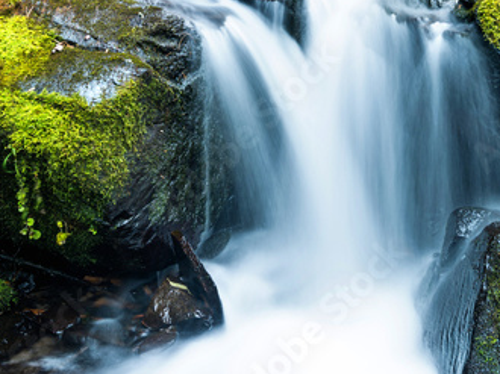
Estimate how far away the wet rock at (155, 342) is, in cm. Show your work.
Endpoints: (133, 348), (178, 336)
Actual span ≈ 35.2 cm
Apparent span = √((178 − 133)² + (348 − 336)²) = 47 px
Focal length ≈ 400 px
Depth = focal length × actual span / apparent span = 400 × 35.2 / 47 = 299.6 cm
